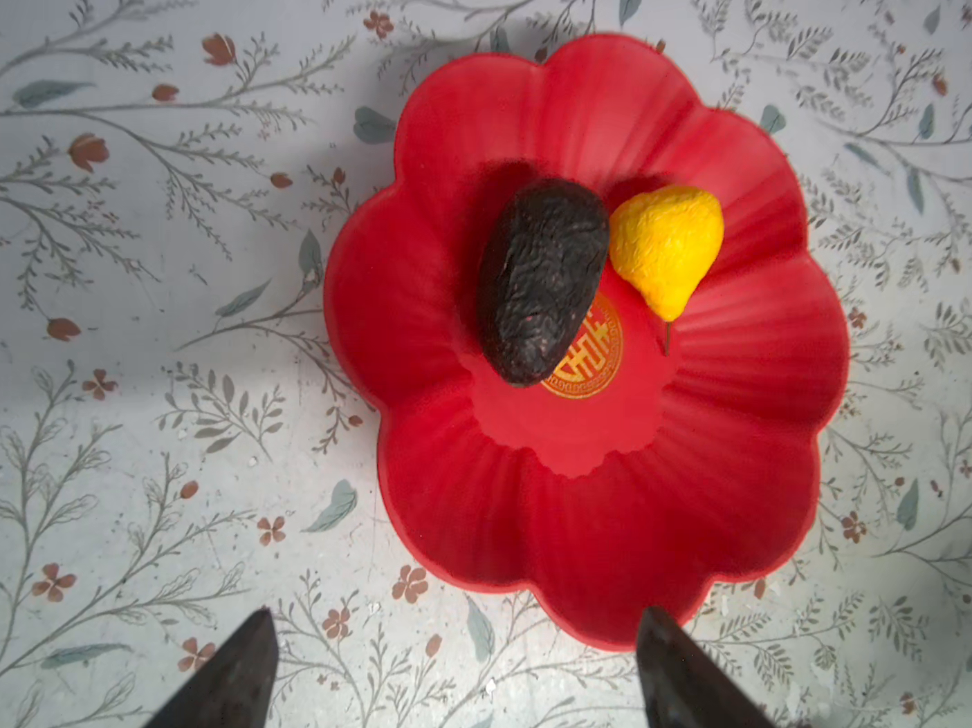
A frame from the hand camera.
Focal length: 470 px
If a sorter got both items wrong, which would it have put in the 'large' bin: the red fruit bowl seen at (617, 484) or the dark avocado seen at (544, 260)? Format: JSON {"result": "the dark avocado"}
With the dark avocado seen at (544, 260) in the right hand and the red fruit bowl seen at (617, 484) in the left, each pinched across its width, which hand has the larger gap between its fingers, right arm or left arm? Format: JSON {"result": "left arm"}
